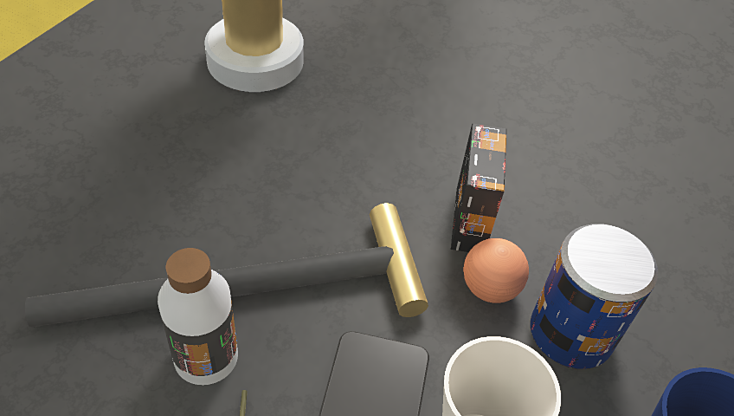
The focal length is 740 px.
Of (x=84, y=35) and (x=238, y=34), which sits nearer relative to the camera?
(x=238, y=34)

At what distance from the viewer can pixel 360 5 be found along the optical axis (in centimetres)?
94.6

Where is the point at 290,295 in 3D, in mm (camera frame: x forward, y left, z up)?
(651, 68, -77)

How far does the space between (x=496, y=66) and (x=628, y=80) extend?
16.0 cm

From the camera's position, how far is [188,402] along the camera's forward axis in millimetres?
579

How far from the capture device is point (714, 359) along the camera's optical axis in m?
0.64

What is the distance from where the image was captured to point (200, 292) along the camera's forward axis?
51.6 centimetres

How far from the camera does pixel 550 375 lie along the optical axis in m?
0.51

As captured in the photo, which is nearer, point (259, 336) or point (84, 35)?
point (259, 336)

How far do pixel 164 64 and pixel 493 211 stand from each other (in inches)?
16.96

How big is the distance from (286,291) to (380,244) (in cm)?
9.5

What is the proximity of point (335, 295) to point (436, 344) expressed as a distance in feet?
0.33

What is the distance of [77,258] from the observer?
66.1 cm

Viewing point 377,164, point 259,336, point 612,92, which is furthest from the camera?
point 612,92

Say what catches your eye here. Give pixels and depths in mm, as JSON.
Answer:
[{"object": "can", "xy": [592, 295], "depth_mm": 543}, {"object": "bottle", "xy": [197, 318], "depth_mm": 522}, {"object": "ball", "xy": [496, 270], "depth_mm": 620}, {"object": "box", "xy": [479, 186], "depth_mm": 627}]

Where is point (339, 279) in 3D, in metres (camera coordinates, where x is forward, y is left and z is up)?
(0.652, 0.024, -0.063)

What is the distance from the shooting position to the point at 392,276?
0.65m

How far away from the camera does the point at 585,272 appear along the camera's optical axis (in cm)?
55.0
